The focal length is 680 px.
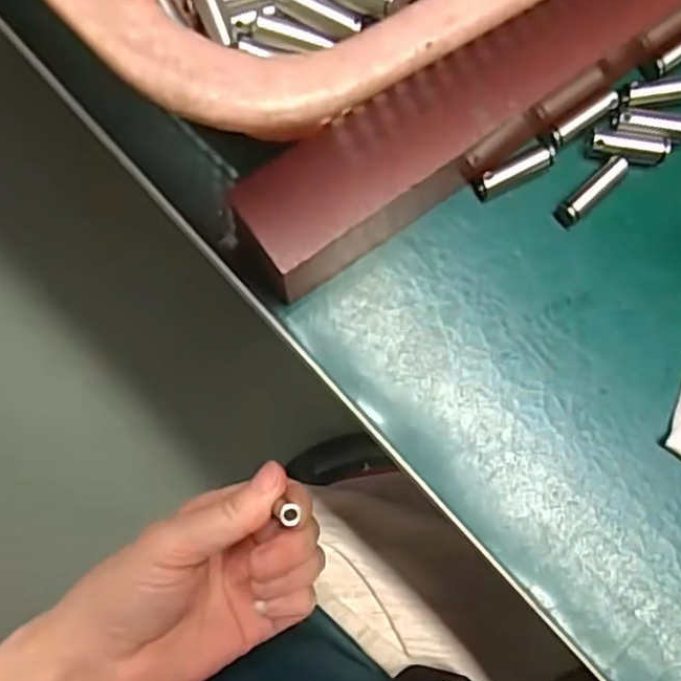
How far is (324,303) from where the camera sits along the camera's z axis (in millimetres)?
212

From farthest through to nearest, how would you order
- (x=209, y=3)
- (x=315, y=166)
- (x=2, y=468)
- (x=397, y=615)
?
(x=2, y=468)
(x=397, y=615)
(x=209, y=3)
(x=315, y=166)

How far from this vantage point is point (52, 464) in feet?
3.342

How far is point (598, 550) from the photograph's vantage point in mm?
201

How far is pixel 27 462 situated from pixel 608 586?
38.51 inches

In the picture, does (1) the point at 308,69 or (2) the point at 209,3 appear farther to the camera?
(2) the point at 209,3

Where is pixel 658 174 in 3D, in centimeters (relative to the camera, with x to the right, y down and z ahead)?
(10.2, -5.2, 22.2)

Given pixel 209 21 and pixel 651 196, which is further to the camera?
pixel 651 196

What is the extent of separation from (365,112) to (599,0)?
7.0 centimetres

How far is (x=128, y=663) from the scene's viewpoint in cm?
24.1

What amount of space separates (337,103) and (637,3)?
10.3 centimetres

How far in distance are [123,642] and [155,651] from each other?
0.049ft

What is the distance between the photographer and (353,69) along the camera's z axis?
140 mm

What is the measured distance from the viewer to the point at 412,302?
218 millimetres

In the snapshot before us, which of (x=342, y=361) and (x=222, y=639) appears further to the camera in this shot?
(x=222, y=639)

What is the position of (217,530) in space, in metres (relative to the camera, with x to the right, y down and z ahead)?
(-0.046, 0.072, 0.249)

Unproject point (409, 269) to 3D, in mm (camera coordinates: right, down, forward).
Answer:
(22, -22, 221)

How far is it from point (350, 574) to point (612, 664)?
17.4 cm

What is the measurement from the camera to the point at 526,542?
0.667 ft

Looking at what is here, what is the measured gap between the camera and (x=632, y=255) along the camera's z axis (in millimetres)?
220

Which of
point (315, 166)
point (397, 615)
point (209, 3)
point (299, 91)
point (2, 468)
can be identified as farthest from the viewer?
point (2, 468)

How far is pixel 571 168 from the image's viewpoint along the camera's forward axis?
0.731ft

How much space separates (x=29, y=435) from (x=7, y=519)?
0.411 feet
